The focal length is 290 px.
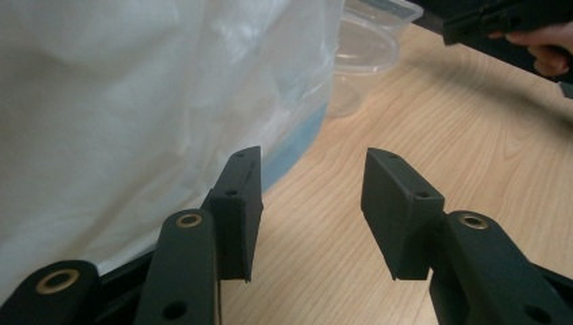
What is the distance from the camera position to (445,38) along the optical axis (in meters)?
0.36

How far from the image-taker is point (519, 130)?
1.079 ft

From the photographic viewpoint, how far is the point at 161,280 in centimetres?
5.3

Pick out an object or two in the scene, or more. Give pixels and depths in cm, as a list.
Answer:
- liner (134, 102): 7.5 cm

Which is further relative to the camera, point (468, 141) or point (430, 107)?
point (430, 107)

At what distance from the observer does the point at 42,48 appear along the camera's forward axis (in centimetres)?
6.1

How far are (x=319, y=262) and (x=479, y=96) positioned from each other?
0.32 metres

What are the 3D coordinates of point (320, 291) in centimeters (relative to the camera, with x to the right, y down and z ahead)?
(2.2, 8.2, 18.5)

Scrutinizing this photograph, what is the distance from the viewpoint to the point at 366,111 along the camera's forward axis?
319mm

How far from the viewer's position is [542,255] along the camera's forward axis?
0.729ft

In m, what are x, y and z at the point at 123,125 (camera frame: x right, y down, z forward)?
(-0.043, -0.010, 0.077)

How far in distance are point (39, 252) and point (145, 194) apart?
0.111ft

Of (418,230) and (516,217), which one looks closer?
(418,230)

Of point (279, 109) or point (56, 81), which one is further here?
point (279, 109)

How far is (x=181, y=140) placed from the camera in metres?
0.09

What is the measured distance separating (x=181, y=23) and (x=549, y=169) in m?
0.36

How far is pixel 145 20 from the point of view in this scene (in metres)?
0.07

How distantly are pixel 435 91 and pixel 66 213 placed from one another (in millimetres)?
389
